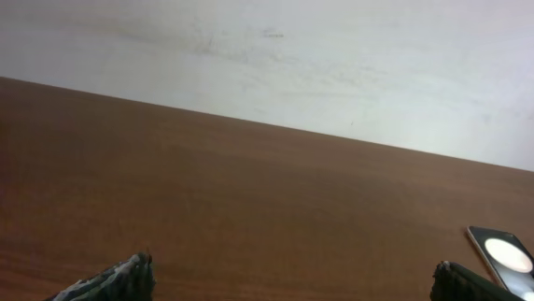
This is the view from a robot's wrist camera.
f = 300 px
finger-to-phone gap: 40 cm.
